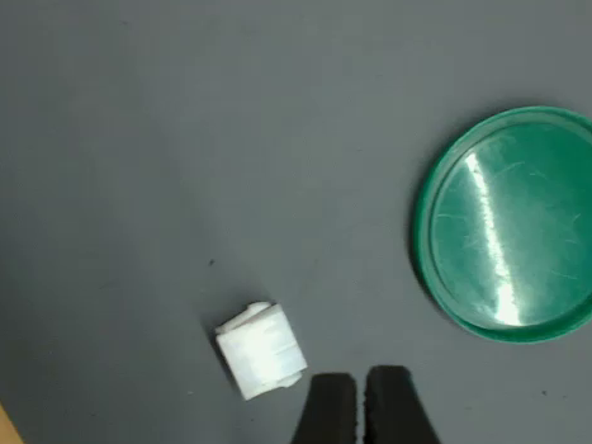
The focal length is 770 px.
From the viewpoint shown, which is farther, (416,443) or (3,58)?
(3,58)

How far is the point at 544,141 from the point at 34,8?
176mm

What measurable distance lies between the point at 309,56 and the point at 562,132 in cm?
9.5

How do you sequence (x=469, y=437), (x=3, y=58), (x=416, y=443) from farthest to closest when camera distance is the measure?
1. (x=469, y=437)
2. (x=3, y=58)
3. (x=416, y=443)

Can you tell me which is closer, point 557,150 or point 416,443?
point 416,443

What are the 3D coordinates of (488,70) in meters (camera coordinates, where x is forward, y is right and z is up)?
(0.270, 0.068, 0.053)

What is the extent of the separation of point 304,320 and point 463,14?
0.120 meters

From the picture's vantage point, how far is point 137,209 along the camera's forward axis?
0.840 feet

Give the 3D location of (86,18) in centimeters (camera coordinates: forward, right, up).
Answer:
(24.5, -6.6, 6.4)

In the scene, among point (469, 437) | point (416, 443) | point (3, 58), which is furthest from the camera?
point (469, 437)

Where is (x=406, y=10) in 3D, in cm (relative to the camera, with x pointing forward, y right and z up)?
(26.2, 3.8, 7.2)

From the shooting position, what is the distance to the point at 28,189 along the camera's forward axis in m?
0.250

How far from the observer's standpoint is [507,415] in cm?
29.1

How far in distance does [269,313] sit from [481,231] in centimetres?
8.2

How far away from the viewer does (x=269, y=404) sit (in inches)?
10.76

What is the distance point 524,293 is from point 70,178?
16.4 cm

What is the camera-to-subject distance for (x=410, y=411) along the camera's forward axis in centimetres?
15.0

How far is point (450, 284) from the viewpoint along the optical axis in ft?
0.903

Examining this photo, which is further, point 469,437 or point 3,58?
point 469,437

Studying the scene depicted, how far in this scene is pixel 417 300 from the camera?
0.278 metres

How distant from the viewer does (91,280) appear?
0.257 metres

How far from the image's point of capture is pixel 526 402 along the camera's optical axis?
0.956ft

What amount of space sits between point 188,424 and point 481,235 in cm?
12.3
